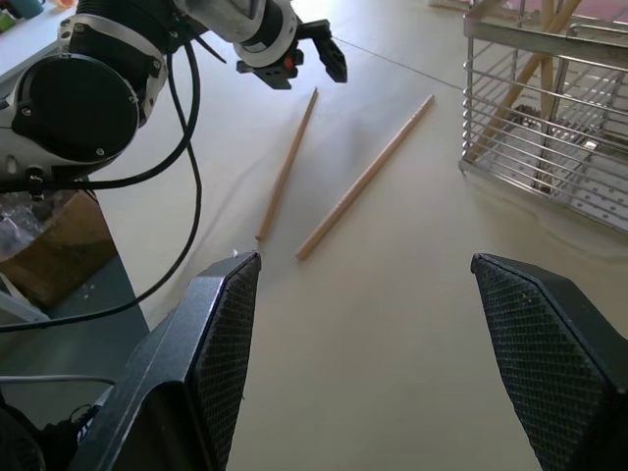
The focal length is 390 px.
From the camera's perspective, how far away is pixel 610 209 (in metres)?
0.281

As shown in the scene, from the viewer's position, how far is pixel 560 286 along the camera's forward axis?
0.245ft

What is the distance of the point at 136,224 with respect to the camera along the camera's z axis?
16.90 inches

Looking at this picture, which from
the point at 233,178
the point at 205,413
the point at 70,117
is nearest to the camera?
the point at 205,413

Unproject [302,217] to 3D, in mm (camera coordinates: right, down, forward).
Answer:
(-6, -18, 369)

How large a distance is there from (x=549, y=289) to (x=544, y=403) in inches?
0.82

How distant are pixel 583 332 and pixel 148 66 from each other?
294 mm

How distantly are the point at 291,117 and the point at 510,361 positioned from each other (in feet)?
1.417

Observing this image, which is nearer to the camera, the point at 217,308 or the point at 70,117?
the point at 217,308

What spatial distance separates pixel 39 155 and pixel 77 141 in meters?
0.029

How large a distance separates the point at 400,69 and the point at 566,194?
0.856 feet

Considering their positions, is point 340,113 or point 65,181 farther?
point 340,113

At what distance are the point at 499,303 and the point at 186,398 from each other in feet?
0.232

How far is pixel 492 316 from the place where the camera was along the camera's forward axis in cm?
9.4

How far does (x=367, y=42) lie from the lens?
53.6cm

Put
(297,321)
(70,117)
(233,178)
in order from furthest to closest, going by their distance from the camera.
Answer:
(233,178) > (297,321) > (70,117)

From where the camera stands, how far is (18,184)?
0.246 meters

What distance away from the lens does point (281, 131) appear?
0.461 m

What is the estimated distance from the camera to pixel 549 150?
28.1cm

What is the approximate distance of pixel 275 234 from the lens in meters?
0.365

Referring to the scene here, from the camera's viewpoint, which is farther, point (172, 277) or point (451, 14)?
point (451, 14)

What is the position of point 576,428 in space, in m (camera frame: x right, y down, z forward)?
(0.043, 0.031, 0.062)

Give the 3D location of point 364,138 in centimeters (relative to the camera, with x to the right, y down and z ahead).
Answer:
(5.9, -10.4, 41.3)
